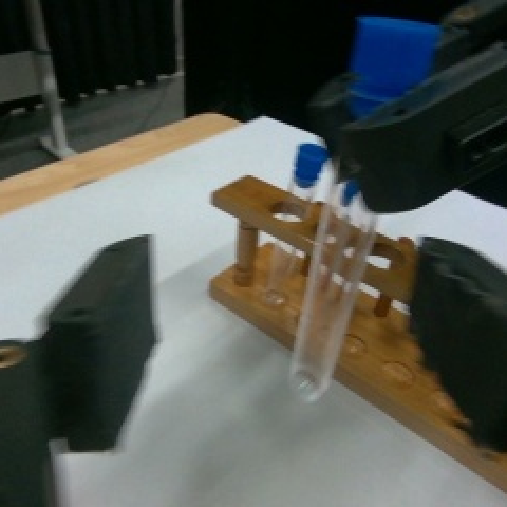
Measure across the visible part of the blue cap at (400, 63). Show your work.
Actual span ≈ 1.7 cm
Edges: (351, 55), (428, 68)
Apparent span = √((428 - 351)² + (68 - 55)²) = 78 px
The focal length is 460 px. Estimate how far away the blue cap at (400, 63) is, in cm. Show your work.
Depth = focal length × actual span / apparent span = 460 × 1.7 / 78 = 10.0 cm
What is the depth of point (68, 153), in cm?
178.1
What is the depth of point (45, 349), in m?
0.074
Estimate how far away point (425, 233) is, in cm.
40.6
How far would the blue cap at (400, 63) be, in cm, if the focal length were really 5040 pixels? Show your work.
Depth = focal length × actual span / apparent span = 5040 × 1.7 / 78 = 109.8 cm
